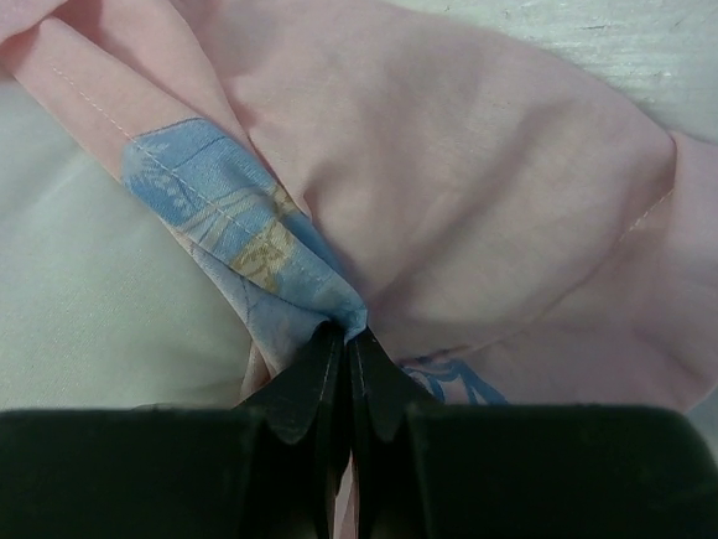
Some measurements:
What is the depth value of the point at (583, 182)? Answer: About 11.4 centimetres from the camera.
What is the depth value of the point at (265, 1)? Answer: About 13.0 centimetres from the camera.
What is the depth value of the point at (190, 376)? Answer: About 14.3 centimetres from the camera.
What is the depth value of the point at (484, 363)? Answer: About 12.6 centimetres from the camera.
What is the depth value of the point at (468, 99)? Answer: About 11.8 centimetres from the camera.
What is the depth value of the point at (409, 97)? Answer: About 11.8 centimetres from the camera.
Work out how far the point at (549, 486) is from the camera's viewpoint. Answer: Around 3.1 centimetres.
